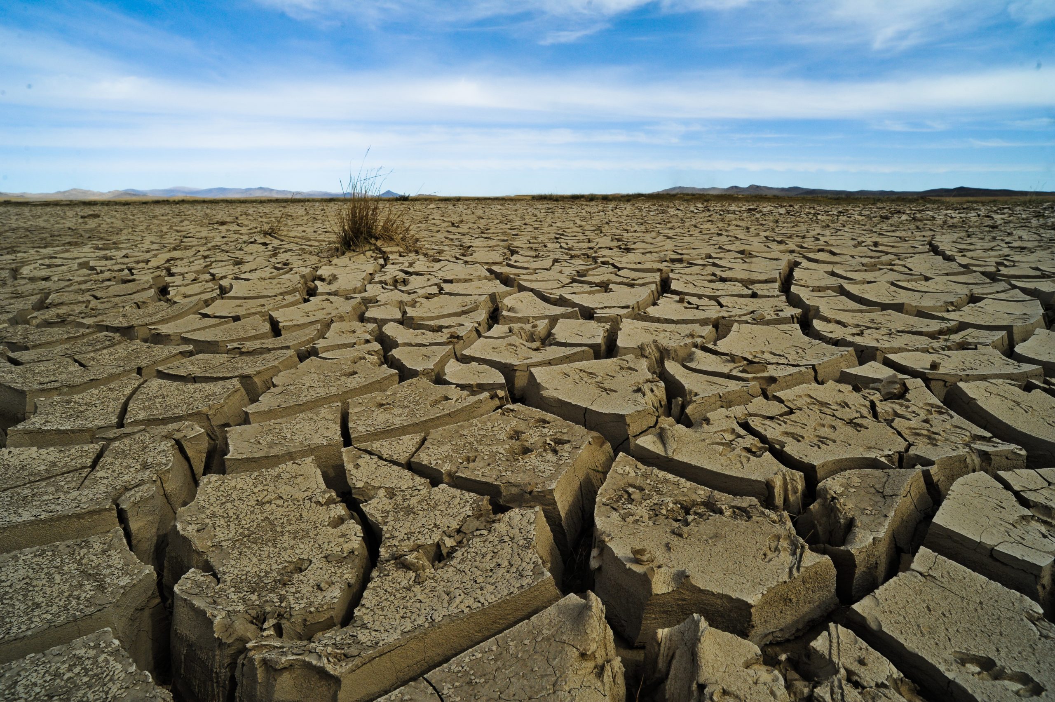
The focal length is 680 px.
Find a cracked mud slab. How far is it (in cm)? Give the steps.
Location: (701, 558)
Edge pixels: (597, 527), (835, 601)
Apparent span = sqrt((835 - 597)^2 + (601 - 527)^2) = 249 px
Actual span: about 25.0 cm
Depth = focal length * actual span / apparent span = 680 * 25.0 / 249 = 68.3 cm
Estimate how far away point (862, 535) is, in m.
0.70
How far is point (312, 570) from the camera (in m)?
0.68
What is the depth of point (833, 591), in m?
0.68
